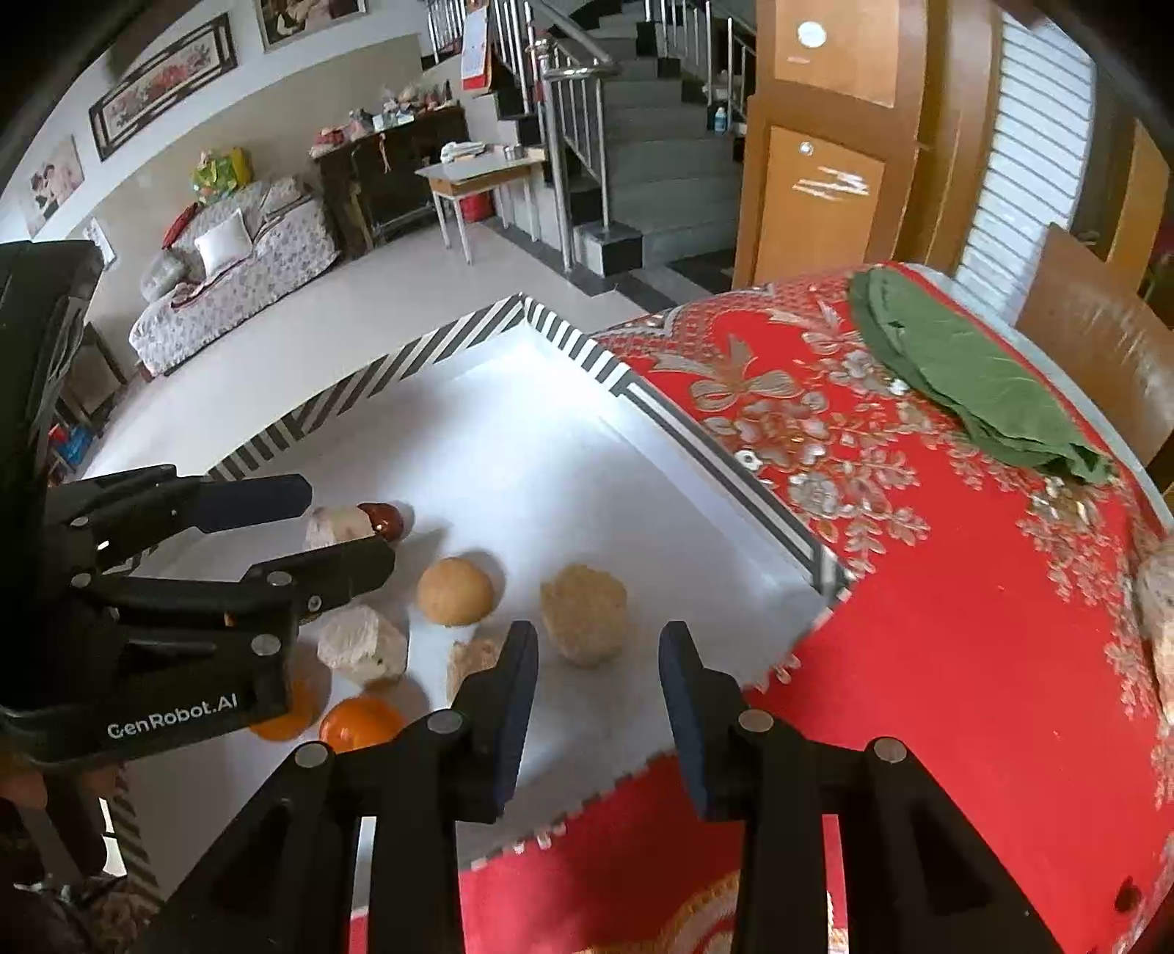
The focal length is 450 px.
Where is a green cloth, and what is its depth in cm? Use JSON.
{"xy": [935, 349], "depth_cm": 23.1}
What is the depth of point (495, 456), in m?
0.211
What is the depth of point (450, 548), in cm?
18.6
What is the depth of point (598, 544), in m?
0.182
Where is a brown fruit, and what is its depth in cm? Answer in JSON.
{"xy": [454, 594], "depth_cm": 15.2}
